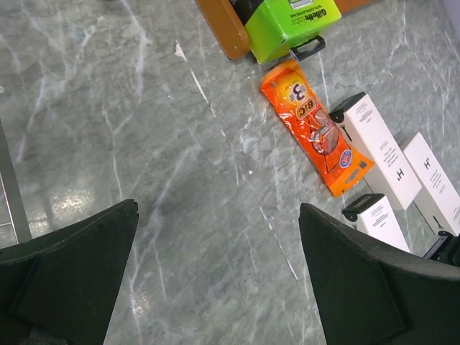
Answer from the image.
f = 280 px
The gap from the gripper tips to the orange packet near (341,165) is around 11 inches.
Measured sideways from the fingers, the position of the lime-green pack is 2 inches to the right.
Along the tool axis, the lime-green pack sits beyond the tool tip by 9 inches.
